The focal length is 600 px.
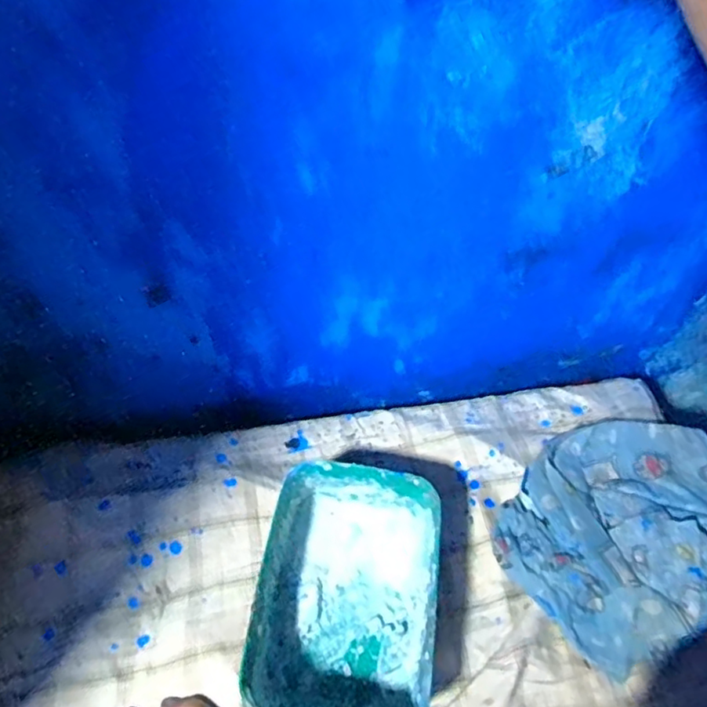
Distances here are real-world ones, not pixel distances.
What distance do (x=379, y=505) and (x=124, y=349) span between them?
0.977 feet

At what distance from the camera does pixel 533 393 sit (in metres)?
0.691

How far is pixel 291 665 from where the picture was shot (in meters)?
0.519

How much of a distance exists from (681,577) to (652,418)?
188 millimetres

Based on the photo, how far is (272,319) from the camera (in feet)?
2.029

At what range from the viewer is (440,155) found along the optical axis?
49.0cm

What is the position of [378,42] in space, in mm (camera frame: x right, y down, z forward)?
(18, -214, 406)

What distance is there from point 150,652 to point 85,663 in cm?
5.3

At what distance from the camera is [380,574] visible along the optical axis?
561mm

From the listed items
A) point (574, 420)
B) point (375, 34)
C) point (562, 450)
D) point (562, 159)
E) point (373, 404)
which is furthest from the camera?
point (373, 404)

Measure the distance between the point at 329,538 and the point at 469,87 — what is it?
0.411m

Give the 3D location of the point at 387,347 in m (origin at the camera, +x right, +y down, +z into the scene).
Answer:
(0.039, -0.007, 0.695)

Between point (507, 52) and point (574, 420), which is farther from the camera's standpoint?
point (574, 420)

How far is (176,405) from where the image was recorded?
64.5cm

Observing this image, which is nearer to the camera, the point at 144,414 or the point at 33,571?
the point at 33,571

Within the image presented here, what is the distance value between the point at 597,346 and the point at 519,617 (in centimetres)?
38.0

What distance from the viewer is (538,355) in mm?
776

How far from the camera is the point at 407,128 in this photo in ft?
1.518

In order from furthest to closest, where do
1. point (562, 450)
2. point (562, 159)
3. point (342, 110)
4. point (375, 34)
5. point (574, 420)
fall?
point (574, 420) > point (562, 450) > point (562, 159) > point (342, 110) > point (375, 34)

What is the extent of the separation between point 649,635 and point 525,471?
169mm

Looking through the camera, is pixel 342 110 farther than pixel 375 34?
Yes

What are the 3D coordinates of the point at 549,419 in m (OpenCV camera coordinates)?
(0.216, 0.073, 0.664)

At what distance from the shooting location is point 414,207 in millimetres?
532
